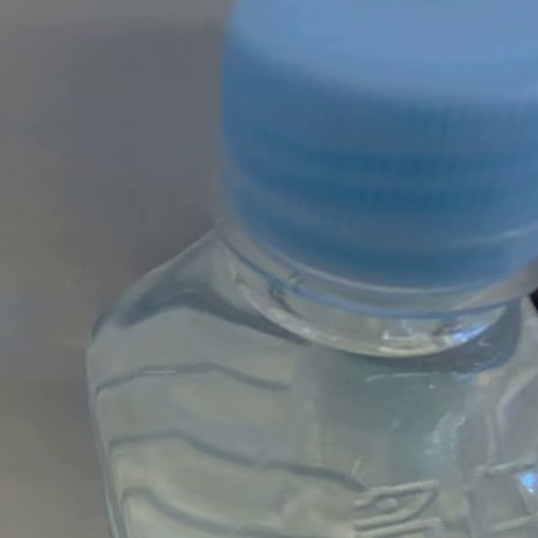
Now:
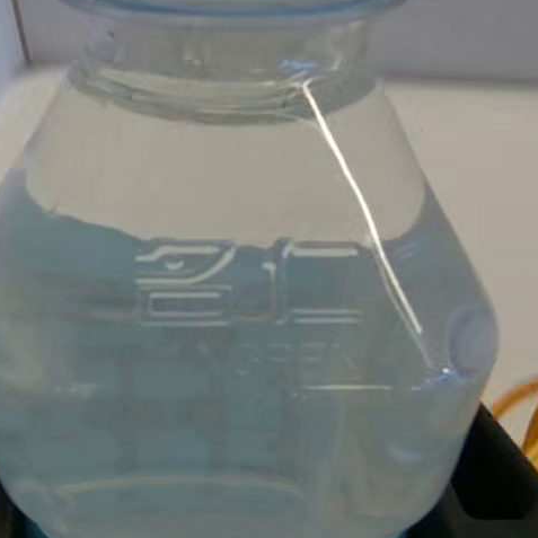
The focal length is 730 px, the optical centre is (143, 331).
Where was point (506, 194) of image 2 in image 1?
out of view
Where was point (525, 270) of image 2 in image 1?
out of view
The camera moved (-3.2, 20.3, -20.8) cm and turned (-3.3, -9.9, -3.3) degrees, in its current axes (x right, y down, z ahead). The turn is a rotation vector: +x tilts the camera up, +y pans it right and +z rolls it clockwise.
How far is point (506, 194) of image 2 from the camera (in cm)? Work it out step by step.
In image 1: out of view, so can't triangulate
Depth by eye: about 33.0 cm
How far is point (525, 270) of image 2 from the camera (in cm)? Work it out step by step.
In image 1: out of view, so can't triangulate
Depth by eye: about 29.5 cm
